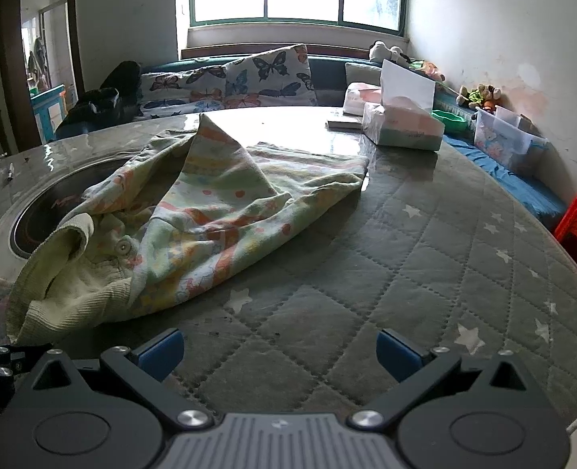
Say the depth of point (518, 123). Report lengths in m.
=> 1.192 meters
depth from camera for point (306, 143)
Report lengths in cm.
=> 44.4 centimeters
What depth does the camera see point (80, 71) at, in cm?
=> 161.0 centimeters
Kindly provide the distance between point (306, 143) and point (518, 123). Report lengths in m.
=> 1.528 meters
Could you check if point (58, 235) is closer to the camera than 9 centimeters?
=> No
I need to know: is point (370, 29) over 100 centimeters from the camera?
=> Yes
